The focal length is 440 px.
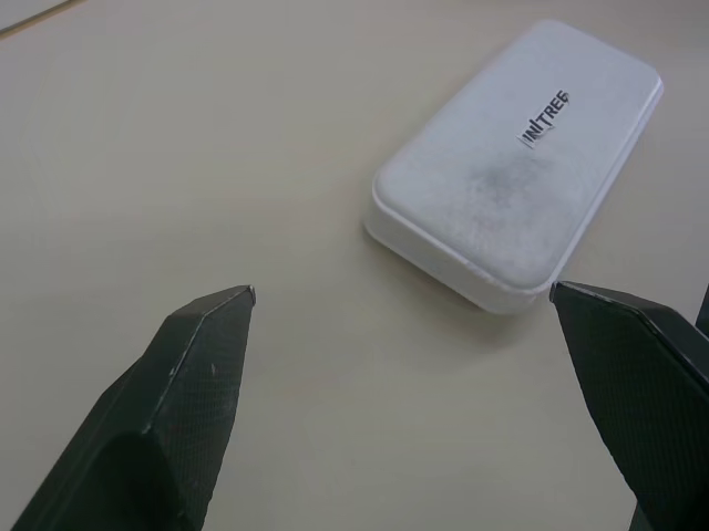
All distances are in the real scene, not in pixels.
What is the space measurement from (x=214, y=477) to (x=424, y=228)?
0.347ft

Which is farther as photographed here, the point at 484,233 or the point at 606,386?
the point at 484,233

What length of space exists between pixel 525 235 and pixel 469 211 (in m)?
0.021

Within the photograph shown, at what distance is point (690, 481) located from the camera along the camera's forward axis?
0.062 meters

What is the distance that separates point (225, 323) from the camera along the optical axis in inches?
3.19

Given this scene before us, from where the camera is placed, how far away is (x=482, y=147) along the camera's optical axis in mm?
169

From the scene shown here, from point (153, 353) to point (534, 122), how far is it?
17.0 centimetres

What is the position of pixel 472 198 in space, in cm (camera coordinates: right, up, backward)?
(4.2, 2.5, -15.7)

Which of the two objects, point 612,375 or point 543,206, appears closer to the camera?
point 612,375

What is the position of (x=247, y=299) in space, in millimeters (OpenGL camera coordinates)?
(-23, -7, -95)

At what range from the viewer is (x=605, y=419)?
79 mm

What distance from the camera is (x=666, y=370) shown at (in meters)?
0.064

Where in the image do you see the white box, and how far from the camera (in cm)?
(519, 164), 16.6 cm

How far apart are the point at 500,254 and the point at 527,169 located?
4.1 cm

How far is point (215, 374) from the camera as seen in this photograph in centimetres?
7.4

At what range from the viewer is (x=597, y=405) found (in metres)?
0.082

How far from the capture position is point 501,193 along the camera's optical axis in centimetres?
15.9

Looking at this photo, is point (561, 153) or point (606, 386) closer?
point (606, 386)
